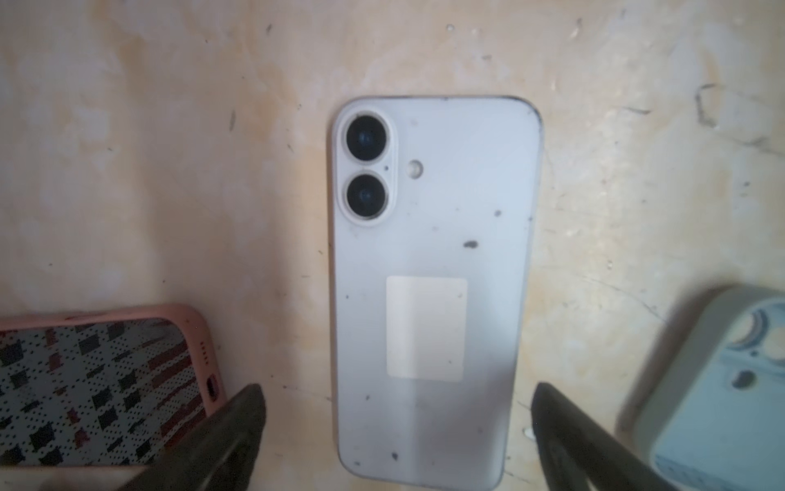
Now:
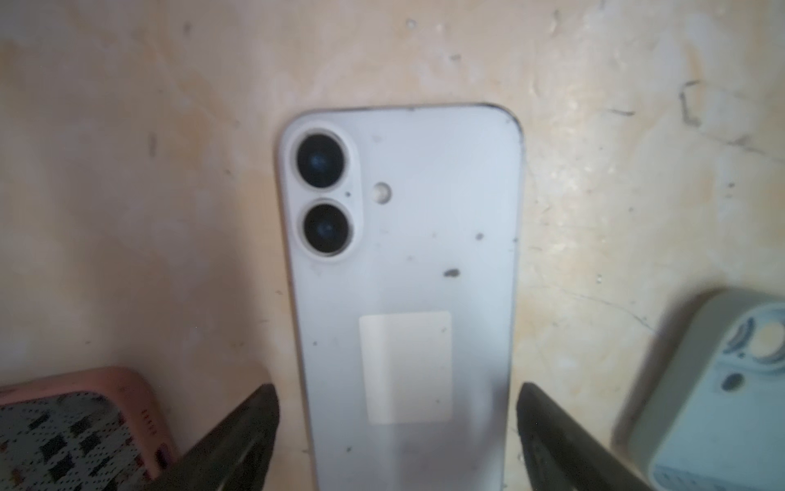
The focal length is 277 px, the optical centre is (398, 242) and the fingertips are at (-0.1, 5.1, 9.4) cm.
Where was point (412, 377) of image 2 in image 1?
[429, 336]
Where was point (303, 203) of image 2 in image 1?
[349, 174]
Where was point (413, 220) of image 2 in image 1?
[440, 195]
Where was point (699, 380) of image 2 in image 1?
[701, 373]
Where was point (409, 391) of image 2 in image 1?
[425, 349]
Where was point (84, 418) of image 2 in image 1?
[156, 339]
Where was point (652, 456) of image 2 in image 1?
[652, 445]
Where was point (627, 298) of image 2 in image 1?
[637, 286]
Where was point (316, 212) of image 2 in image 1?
[358, 182]
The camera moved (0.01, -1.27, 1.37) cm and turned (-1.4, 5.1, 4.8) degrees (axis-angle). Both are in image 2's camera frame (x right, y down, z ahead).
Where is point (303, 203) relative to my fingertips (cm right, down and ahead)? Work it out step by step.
In image 1: (349, 174)
Lens distortion: small
Without the rotation = (349, 174) rotated by (1.4, -5.1, -4.8) degrees = (317, 171)
Parallax in y = 171 - 203 = -32 px
Pixels from centre = 171 - 242 = -71 px
Depth = (focal length * move down - pixels from centre * move ahead) / parallax = (277 * (-1.27) - (-71) * 1.37) / (-32) = (-351.79 - (-97.27)) / (-32) = -254.52 / (-32) = 8.0 cm
Right of the camera = (x - centre x) * depth / focal length = (303 - 398) * 8.0 / 277 = -2.7 cm
Down from the camera = (y - centre y) * depth / focal length = (203 - 242) * 8.0 / 277 = -1.1 cm
Offset = (right, down, depth) - fingertips = (-2.7, -1.1, 8.0) - (-0.1, 5.1, 9.4) = (-2.6, -6.2, -1.4) cm
Between the fingers? no
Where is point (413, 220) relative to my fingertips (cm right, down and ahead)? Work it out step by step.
In image 1: (440, 195)
Lens distortion: small
Without the rotation = (440, 195) rotated by (1.4, -5.1, -4.8) degrees = (411, 186)
Parallax in y = 186 - 220 = -34 px
Pixels from centre = 186 - 242 = -56 px
Depth = (focal length * move down - pixels from centre * move ahead) / parallax = (277 * (-1.27) - (-56) * 1.37) / (-34) = (-351.79 - (-76.72)) / (-34) = -275.07 / (-34) = 8.1 cm
Right of the camera = (x - centre x) * depth / focal length = (413 - 398) * 8.1 / 277 = 0.4 cm
Down from the camera = (y - centre y) * depth / focal length = (220 - 242) * 8.1 / 277 = -0.6 cm
Offset = (right, down, depth) - fingertips = (0.4, -0.6, 8.1) - (-0.1, 5.1, 9.4) = (0.5, -5.7, -1.3) cm
Between the fingers? no
